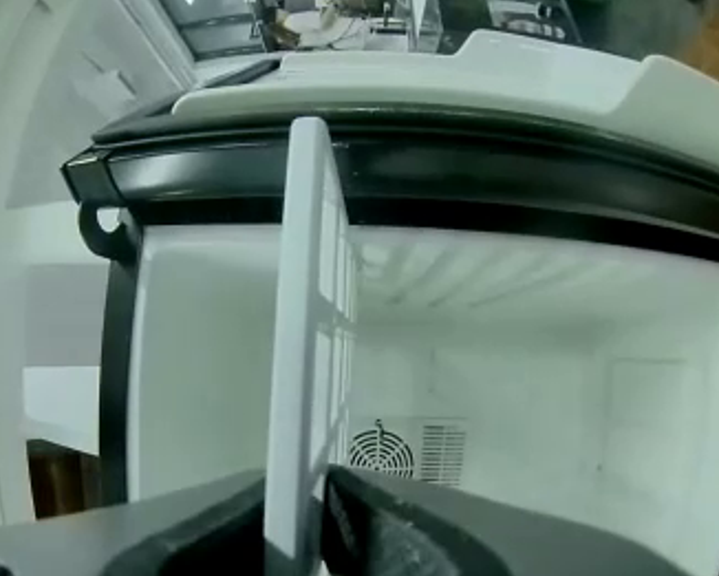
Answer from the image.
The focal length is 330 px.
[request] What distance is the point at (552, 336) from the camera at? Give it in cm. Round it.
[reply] The depth is 38 centimetres.
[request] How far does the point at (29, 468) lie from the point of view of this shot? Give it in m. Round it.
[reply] I'd say 1.14 metres.
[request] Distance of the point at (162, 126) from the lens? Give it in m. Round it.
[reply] That's 0.14 metres.
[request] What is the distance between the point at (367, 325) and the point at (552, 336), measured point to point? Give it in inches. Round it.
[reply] 9 inches
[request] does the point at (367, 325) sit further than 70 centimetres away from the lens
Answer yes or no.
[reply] No.
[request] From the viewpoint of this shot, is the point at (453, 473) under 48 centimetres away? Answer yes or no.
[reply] Yes.
